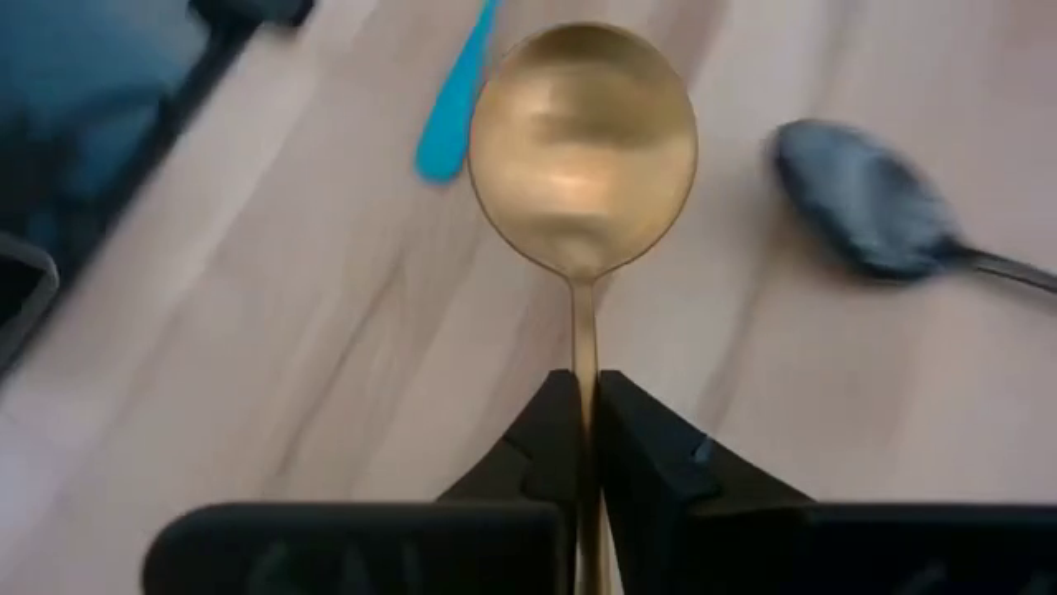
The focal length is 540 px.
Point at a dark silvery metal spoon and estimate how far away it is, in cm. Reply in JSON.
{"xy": [861, 195], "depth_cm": 15.1}
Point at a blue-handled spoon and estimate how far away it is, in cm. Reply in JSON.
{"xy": [446, 133], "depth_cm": 19.6}
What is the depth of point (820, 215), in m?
0.15
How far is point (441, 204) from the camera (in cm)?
19.0
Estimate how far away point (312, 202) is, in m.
0.20
